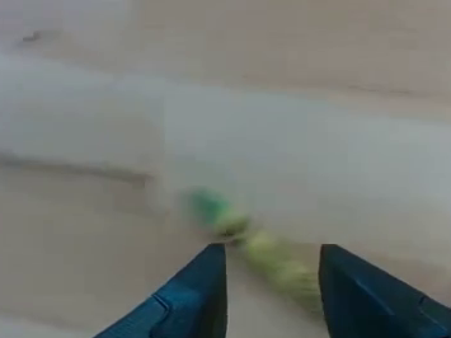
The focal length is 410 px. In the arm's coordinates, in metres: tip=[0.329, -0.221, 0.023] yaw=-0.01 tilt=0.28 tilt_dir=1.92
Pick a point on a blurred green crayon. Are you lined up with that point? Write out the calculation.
Blurred green crayon: pixel (253, 249)
Going straight down, the gripper lands at: (284, 246)
Offset right in the picture ≈ -0.010 m
Offset up in the picture ≈ 0.000 m
Picture right, in the arm's axes = (cos(yaw), sin(yaw)) = (cos(-0.01), sin(-0.01)) = (1.000, -0.010)
Picture up, in the arm's axes = (-sin(yaw), cos(yaw)) = (0.010, 1.000)
Move = offset right · picture right + offset up · picture up = -0.010 · (1.000, -0.010) + 0.000 · (0.010, 1.000) = (-0.010, 0.000) m
New position = tip + move = (0.329, -0.221) + (-0.010, 0.000) = (0.319, -0.221) m
Length of the move = √((-0.010)² + 0.000²) = 0.010 m
Lined up (within 0.02 m)? 0.010 < 0.02, so yes
